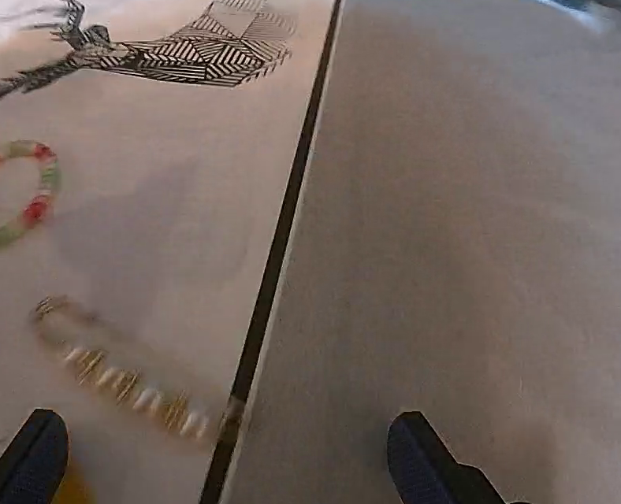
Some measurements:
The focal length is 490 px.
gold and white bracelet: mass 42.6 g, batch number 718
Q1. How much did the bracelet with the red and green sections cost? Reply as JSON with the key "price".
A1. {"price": "can't tell from the photo"}

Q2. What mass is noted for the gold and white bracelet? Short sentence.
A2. Its noted mass is 42.6 g.

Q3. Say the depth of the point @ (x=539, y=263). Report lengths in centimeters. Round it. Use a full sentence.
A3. Seen from the camera, the point @ (x=539, y=263) lies at a depth of 17 centimeters.

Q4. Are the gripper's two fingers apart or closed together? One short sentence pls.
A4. The two fingers are apart.

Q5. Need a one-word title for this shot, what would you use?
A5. Bracelets

